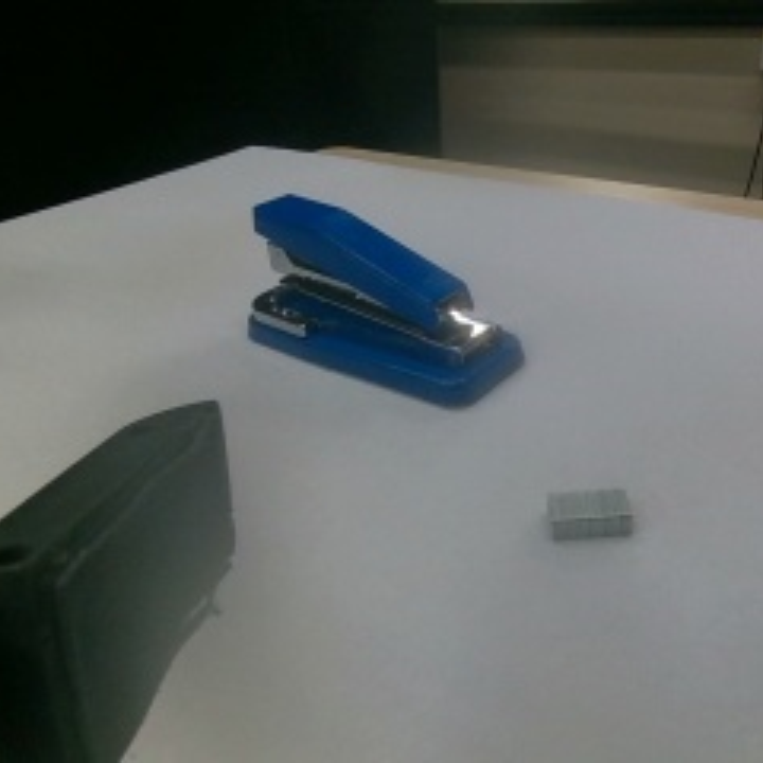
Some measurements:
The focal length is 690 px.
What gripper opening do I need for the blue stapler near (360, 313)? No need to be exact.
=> 6 centimetres
